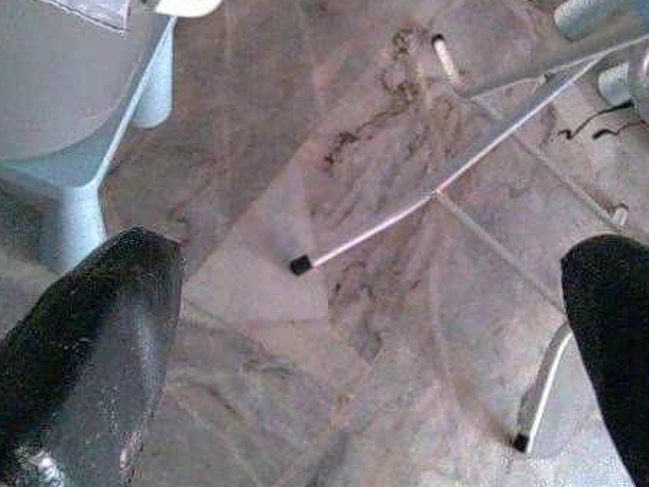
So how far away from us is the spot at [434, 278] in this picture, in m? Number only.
0.988

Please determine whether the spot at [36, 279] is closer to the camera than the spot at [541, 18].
Yes.

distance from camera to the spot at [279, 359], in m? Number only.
0.846

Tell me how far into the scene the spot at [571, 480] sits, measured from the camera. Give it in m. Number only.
0.998

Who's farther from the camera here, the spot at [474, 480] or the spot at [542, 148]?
spot at [542, 148]

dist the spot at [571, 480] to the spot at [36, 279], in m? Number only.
0.893

